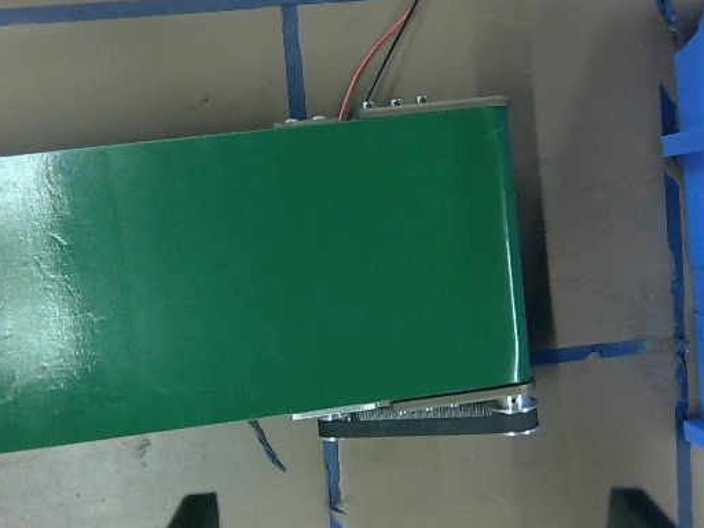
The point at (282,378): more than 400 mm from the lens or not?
Nope.
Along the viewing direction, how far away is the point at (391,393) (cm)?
34.1 cm.
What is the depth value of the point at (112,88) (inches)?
15.3 in.
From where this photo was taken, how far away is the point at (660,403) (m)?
0.428 m.
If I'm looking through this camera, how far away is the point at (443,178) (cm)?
33.7 cm.
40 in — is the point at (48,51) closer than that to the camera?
Yep.
